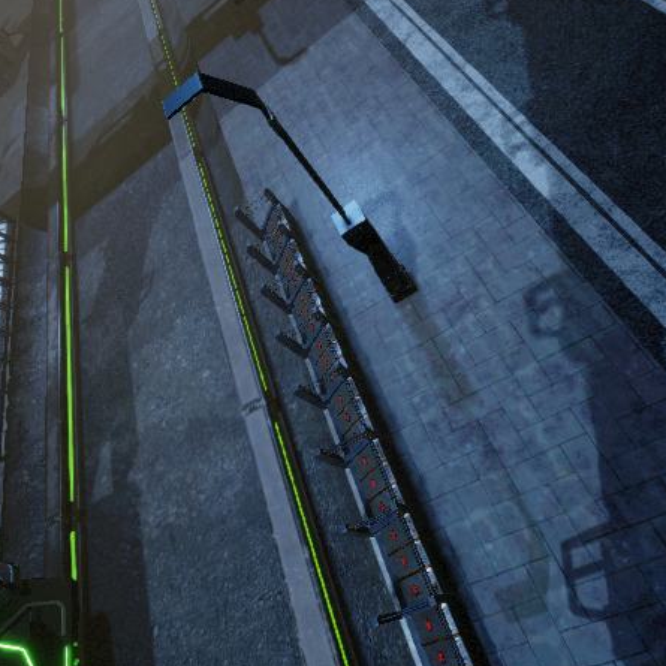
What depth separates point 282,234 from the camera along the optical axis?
1026 cm

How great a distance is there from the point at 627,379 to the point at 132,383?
11979 mm

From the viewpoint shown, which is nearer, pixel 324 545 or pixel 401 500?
pixel 401 500

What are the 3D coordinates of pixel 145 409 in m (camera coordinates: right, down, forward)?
(-5.32, 2.14, 13.05)

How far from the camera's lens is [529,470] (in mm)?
7537

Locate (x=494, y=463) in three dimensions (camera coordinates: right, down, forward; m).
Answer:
(2.45, 2.01, 7.77)

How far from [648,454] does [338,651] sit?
18.5 ft

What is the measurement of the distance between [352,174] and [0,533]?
1324cm

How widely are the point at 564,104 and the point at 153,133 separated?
49.8ft

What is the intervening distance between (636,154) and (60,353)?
15633 mm

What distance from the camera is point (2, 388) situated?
14.6 meters

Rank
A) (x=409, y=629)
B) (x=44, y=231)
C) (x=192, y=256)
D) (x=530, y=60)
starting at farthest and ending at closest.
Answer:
(x=44, y=231), (x=192, y=256), (x=530, y=60), (x=409, y=629)

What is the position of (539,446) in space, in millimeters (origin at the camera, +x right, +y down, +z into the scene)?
(3044, 1697, 7601)

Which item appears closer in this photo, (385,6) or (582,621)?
(582,621)

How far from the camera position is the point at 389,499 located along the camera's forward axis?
757cm

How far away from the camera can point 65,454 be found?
42.6 ft

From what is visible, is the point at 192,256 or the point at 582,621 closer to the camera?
the point at 582,621

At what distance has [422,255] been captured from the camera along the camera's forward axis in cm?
971

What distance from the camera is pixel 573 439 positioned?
7.45 m

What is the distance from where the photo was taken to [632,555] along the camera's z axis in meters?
6.69

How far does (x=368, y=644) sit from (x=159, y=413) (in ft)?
24.8

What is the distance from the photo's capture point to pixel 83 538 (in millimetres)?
12164

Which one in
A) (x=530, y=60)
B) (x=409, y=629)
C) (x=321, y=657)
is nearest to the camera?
(x=409, y=629)
